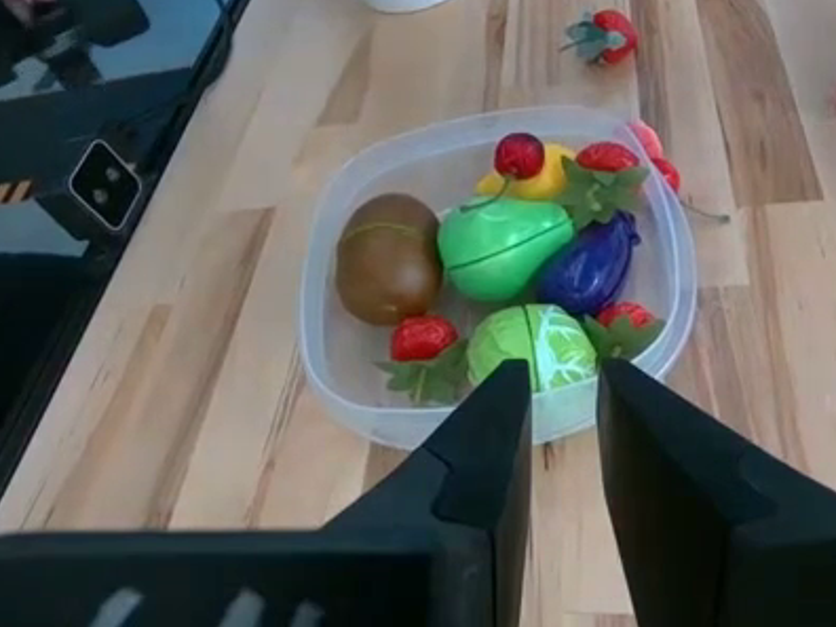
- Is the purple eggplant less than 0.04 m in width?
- yes
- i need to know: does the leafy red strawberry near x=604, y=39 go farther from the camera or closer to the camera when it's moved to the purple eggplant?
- closer
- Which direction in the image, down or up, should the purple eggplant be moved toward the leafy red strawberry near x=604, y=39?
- up
